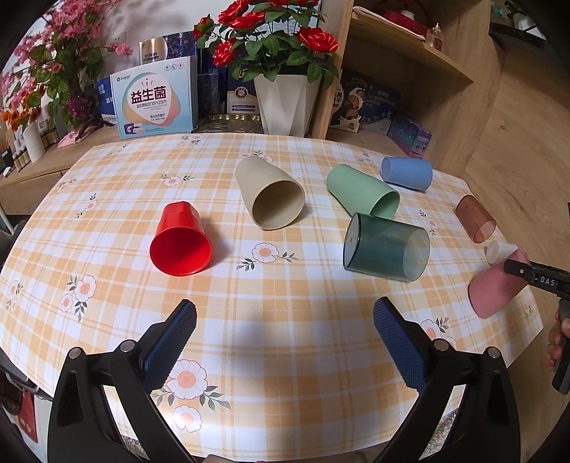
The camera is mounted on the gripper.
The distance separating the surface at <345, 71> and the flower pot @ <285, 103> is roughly 29.3cm.
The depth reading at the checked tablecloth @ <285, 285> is 23.1cm.
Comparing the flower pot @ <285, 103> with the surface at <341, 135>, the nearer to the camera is the flower pot @ <285, 103>.
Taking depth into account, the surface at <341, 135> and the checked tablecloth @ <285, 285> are 58.4cm apart.
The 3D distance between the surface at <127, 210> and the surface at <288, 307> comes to 27.7cm.
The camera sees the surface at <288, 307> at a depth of 21.4cm.
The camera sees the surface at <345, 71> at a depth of 52.9cm.
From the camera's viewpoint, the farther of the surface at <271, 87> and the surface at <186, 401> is the surface at <271, 87>.
